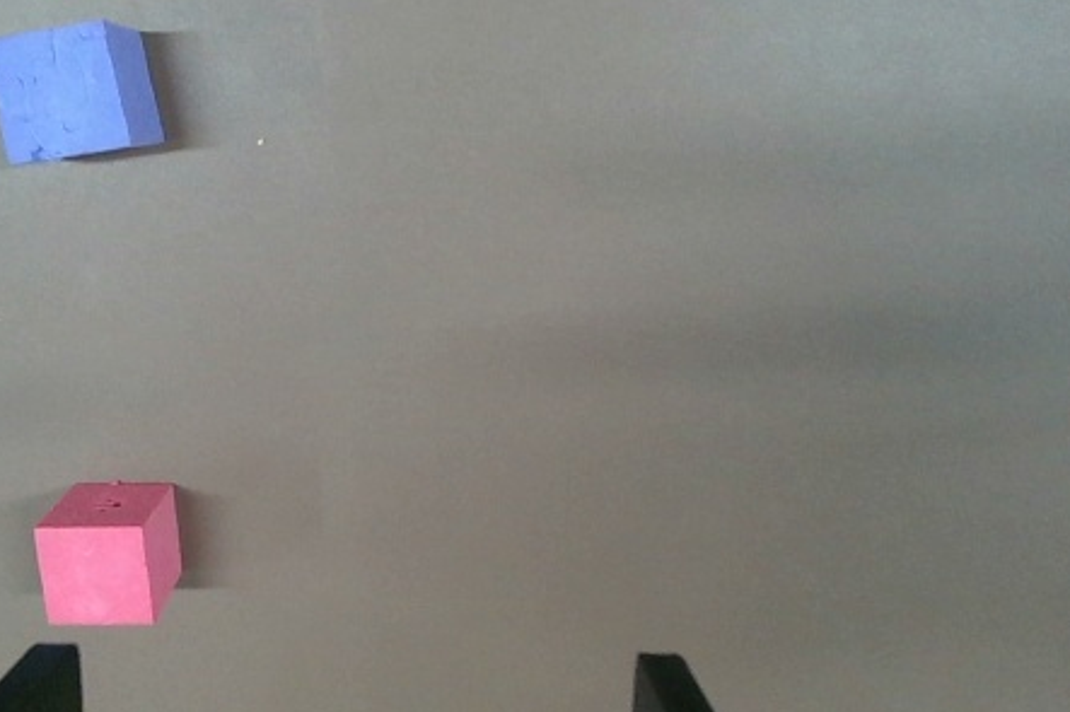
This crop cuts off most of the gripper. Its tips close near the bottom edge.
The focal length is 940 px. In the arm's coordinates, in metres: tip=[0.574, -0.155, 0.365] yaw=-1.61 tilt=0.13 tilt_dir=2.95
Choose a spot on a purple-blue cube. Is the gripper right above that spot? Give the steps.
Purple-blue cube: at (68, 85)
Spot straight below the gripper: (412, 320)
Offset right in the picture ≈ -0.159 m
Offset up in the picture ≈ 0.128 m
Picture right, in the arm's axes = (cos(yaw), sin(yaw)) = (cos(-1.61), sin(-1.61)) = (-0.039, -0.999)
Picture up, in the arm's axes = (-sin(yaw), cos(yaw)) = (0.999, -0.039)
Move = offset right · picture right + offset up · picture up = -0.159 · (-0.039, -0.999) + 0.128 · (0.999, -0.039) = (0.134, 0.154) m
Target = tip + move = (0.574, -0.155) + (0.134, 0.154) = (0.708, -0.001) m
Length of the move = √(0.134² + 0.154²) = 0.204 m
Lined up (within 0.02 m)? 0.204 ≥ 0.02, so no
